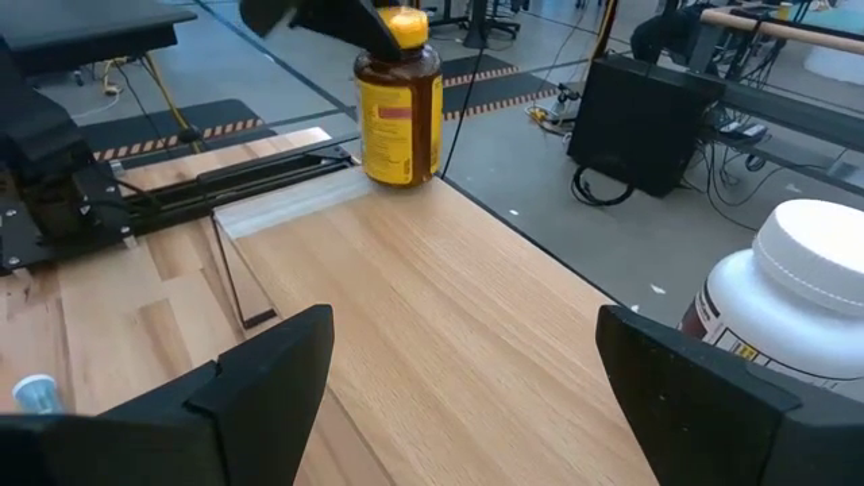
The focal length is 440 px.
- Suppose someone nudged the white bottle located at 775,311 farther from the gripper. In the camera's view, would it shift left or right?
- Right.
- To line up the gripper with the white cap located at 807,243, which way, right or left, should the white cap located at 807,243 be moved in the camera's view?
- Left.
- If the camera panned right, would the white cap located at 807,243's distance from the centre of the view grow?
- No.
